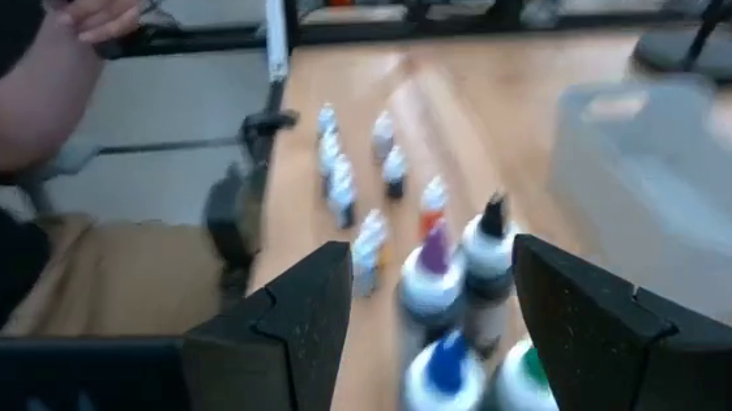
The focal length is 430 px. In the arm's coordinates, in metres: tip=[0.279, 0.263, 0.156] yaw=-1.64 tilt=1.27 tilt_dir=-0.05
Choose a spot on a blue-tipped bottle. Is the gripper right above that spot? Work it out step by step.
Blue-tipped bottle: at (445, 379)
Where the gripper would land: (435, 374)
Gap right in the picture ≈ 0.004 m
Gap up in the picture ≈ 0.000 m
Picture right, in the arm's axes = (cos(yaw), sin(yaw)) = (cos(-1.64), sin(-1.64)) = (-0.069, -0.998)
Picture up, in the arm's axes = (-sin(yaw), cos(yaw)) = (0.998, -0.069)
Move = gap right * picture right + gap up * picture up = 0.004 * (-0.069, -0.998) + 0.000 * (0.998, -0.069) = (0.000, -0.004) m
Goal = tip + move = (0.279, 0.263) + (0.000, -0.004) = (0.279, 0.259) m
Length of the move = sqrt(0.000^2 + (-0.004)^2) = 0.004 m
Lined up (within 0.02 m)? 0.004 < 0.02, so yes
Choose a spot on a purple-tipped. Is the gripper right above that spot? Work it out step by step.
Purple-tipped: at (433, 260)
Where the gripper would land: (435, 374)
Gap right in the picture ≈ 0.003 m
Gap up in the picture ≈ 0.051 m
Picture right, in the arm's axes = (cos(yaw), sin(yaw)) = (cos(-1.64), sin(-1.64)) = (-0.069, -0.998)
Picture up, in the arm's axes = (-sin(yaw), cos(yaw)) = (0.998, -0.069)
Move = gap right * picture right + gap up * picture up = 0.003 * (-0.069, -0.998) + 0.051 * (0.998, -0.069) = (0.051, -0.007) m
Goal = tip + move = (0.279, 0.263) + (0.051, -0.007) = (0.330, 0.256) m
Length of the move = sqrt(0.051^2 + (-0.007)^2) = 0.051 m
Lined up (within 0.02 m)? 0.051 >= 0.02, so no
